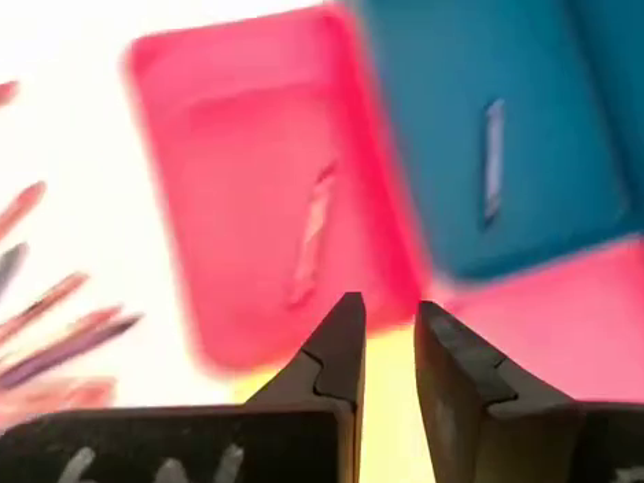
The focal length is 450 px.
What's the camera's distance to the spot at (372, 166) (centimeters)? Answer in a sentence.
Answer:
The distance from the camera to the spot at (372, 166) is 30.5 cm.
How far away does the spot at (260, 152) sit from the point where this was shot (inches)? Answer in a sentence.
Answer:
From the viewpoint of this photo, the spot at (260, 152) is 12.4 in away.
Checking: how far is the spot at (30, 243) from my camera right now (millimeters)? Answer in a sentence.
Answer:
In camera coordinates, the spot at (30, 243) has a depth of 293 mm.
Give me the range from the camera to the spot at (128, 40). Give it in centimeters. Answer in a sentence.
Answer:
In camera coordinates, the spot at (128, 40) has a depth of 30.8 cm.
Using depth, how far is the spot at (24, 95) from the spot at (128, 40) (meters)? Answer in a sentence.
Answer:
The straight-line distance between the spot at (24, 95) and the spot at (128, 40) is 0.075 m.
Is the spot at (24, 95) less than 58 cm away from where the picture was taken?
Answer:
Yep.
